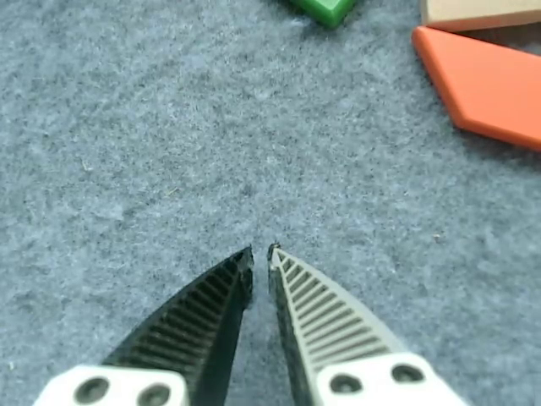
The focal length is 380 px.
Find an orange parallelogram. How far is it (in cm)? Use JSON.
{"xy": [487, 84], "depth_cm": 11.3}
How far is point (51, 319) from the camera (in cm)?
14.6
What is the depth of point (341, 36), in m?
0.130
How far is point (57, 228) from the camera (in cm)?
14.7
